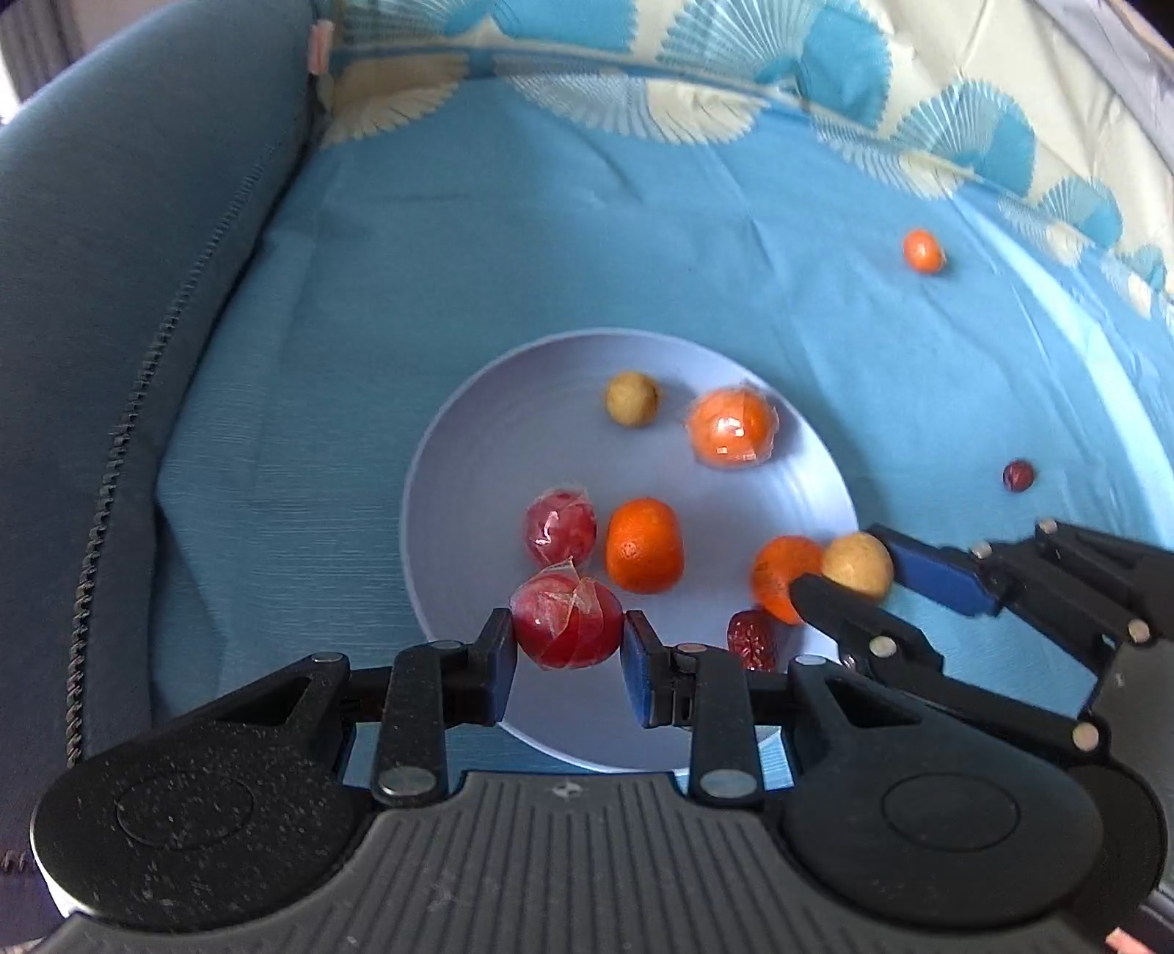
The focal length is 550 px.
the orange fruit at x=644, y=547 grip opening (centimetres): 3.0
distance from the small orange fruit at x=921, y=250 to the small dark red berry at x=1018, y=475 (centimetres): 20.4
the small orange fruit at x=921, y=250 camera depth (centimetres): 35.2
